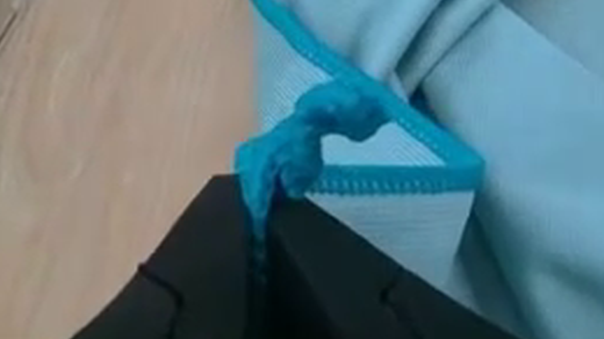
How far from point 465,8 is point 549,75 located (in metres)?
0.030

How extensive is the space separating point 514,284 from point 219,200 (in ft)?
0.396

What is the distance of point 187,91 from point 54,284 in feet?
0.253

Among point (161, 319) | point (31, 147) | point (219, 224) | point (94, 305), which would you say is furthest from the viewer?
point (31, 147)

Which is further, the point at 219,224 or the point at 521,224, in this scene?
the point at 521,224

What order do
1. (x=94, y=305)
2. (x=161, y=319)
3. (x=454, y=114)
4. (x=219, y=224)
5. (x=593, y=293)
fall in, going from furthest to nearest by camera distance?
(x=94, y=305) > (x=454, y=114) > (x=593, y=293) > (x=219, y=224) > (x=161, y=319)

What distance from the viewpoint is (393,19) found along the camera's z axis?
22.1 centimetres

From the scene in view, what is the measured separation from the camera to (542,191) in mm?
196

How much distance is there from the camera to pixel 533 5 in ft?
0.783

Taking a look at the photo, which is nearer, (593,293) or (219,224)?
(219,224)

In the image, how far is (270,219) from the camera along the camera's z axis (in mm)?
92

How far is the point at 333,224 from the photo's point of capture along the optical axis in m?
0.091

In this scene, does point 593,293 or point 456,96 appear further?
point 456,96

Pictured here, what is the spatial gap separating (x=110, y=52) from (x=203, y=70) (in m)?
0.039

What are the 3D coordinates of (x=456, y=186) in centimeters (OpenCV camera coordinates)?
(3.6, 0.4, 19.1)

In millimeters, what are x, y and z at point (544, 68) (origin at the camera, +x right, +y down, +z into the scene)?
(64, -28, 212)

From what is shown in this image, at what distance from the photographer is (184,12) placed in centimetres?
26.8

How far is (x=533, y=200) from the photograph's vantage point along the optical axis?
7.65 inches

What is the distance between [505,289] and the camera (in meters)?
0.204

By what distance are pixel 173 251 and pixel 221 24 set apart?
0.193 meters

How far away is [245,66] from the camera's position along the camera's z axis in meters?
0.254

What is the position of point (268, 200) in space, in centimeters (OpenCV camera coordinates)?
(-0.5, 0.4, 9.7)

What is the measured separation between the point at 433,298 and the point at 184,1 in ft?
0.713
